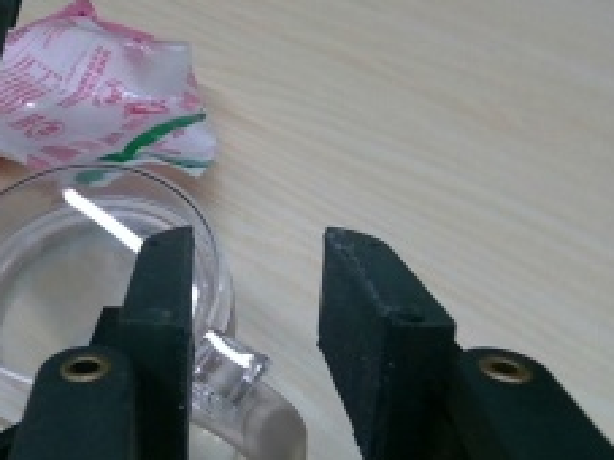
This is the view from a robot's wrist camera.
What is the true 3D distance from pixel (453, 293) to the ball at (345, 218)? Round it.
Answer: No ball in view
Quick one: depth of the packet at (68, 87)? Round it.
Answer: 31 centimeters
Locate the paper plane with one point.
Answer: No paper plane in this image
